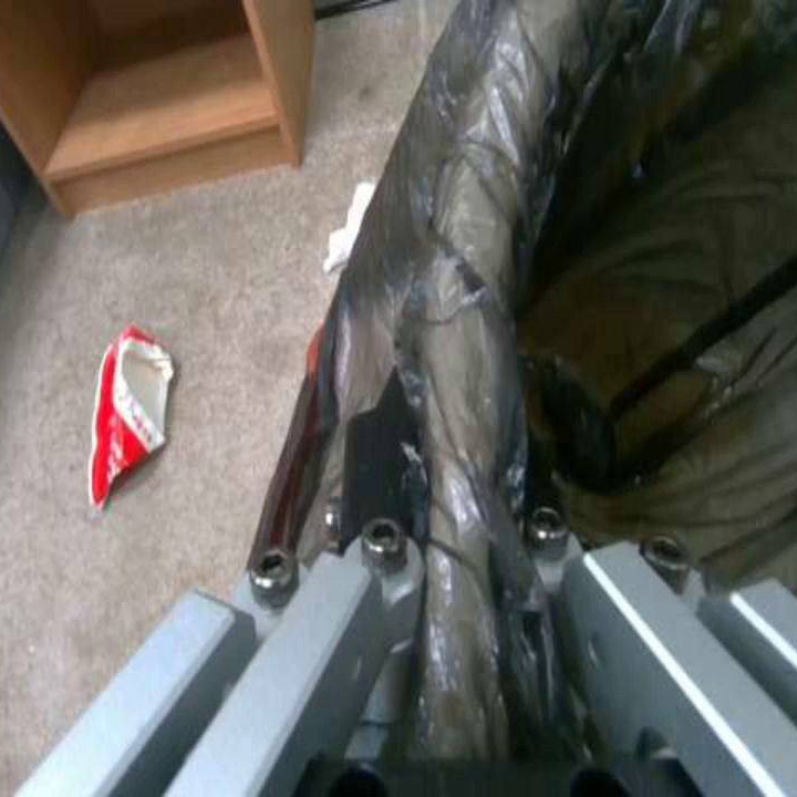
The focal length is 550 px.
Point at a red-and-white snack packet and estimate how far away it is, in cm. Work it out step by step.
Position in the image: (137, 366)
Opposite edges: (95, 414), (163, 423)
Size in pixels = sqrt((163 - 95)**2 + (423 - 414)**2) = 69 px
Physical size ~ 7.8 cm
Distance = focal length * physical size / size in pixels = 550 * 7.8 / 69 = 62.2 cm
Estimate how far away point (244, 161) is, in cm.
81.6
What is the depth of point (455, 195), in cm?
12.5
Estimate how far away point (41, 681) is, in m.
0.541
